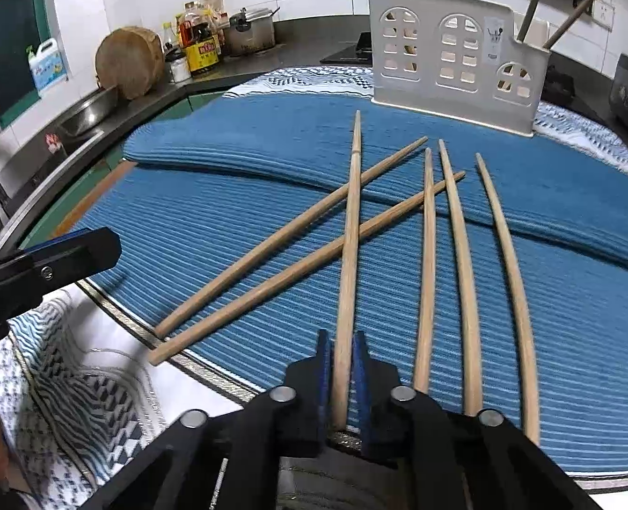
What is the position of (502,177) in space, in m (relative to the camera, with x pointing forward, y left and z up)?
(0.183, -0.144, 0.062)

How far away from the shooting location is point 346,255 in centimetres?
14.6

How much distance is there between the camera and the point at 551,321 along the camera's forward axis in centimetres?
11.3

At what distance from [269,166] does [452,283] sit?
15.6cm

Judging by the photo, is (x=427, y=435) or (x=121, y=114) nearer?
(x=427, y=435)

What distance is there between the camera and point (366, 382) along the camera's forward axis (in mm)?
85

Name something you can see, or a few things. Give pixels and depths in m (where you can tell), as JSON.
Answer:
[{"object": "blue striped cloth", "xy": [596, 337]}, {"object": "white utensil holder", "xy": [456, 61], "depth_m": 0.214}]

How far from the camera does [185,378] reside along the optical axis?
0.408ft

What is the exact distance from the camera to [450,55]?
0.694 feet

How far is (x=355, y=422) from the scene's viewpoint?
0.103 m

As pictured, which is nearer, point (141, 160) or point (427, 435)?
point (427, 435)

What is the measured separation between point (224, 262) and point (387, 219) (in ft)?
0.332

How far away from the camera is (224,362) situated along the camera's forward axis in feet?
0.423

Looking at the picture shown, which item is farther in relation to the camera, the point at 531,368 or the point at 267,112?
the point at 267,112

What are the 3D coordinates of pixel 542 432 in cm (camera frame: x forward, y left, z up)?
(7.9, -10.1, -7.9)

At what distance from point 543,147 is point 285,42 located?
3.801 feet

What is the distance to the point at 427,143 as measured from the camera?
22.5cm

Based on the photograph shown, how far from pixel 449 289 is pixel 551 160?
0.208 metres
